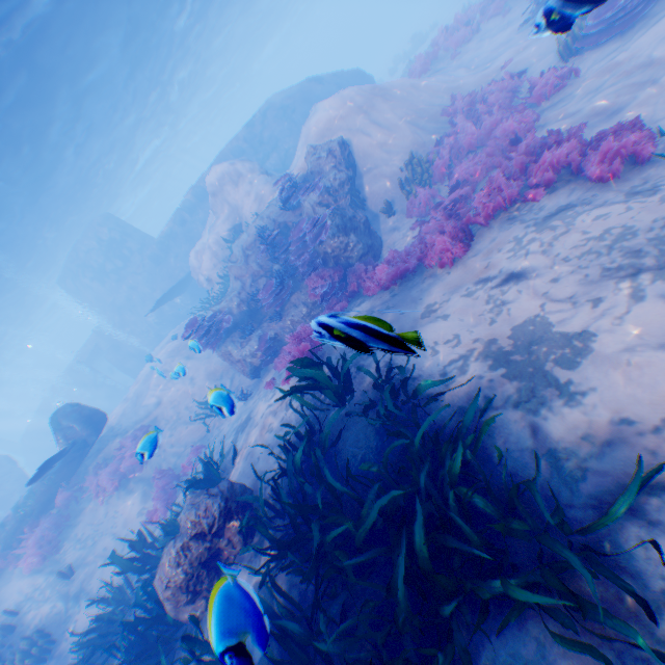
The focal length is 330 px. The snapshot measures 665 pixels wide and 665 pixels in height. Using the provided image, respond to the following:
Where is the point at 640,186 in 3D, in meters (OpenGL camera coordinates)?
(4.76, 2.26, -5.14)

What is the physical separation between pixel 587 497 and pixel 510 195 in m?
5.56

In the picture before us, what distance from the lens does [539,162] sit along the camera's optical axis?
6430mm

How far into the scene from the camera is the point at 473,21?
56.2ft

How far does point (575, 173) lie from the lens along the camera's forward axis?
629 centimetres

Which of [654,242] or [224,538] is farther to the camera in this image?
[224,538]

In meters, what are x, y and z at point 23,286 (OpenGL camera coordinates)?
(-28.18, 4.22, -30.31)

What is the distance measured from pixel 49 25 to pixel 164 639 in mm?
19536

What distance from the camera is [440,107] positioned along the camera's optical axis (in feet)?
42.2

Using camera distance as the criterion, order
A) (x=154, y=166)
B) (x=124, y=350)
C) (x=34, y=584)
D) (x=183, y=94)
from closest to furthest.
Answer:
(x=34, y=584) < (x=124, y=350) < (x=183, y=94) < (x=154, y=166)

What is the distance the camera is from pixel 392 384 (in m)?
4.68

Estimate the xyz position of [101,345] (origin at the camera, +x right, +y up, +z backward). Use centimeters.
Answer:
(-2087, -117, -3002)

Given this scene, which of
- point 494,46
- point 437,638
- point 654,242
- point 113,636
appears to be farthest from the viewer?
point 494,46

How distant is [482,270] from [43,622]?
15323 mm

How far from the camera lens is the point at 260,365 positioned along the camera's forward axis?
1219 cm

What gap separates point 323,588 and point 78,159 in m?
28.4

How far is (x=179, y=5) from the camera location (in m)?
19.1

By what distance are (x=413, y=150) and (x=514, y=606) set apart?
13034 millimetres

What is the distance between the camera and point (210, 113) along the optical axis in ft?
149

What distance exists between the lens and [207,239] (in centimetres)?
1859

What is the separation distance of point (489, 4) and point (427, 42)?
17.4 m

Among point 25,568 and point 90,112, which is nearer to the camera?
point 25,568

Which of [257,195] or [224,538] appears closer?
[224,538]
